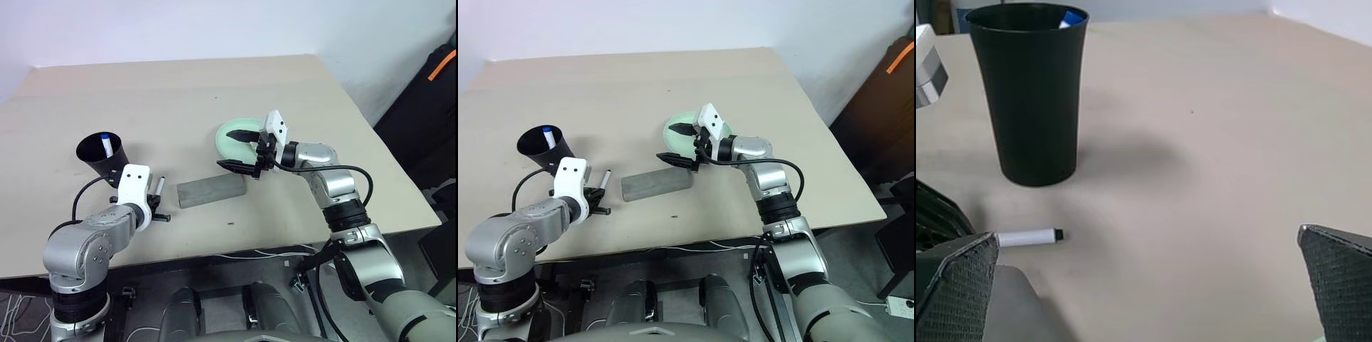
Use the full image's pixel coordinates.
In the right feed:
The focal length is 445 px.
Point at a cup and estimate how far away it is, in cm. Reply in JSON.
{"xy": [1029, 92], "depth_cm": 28.5}
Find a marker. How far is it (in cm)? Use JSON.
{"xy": [1024, 238], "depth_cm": 27.7}
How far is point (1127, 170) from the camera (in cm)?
35.8
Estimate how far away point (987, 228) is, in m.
0.29
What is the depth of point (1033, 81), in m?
0.28
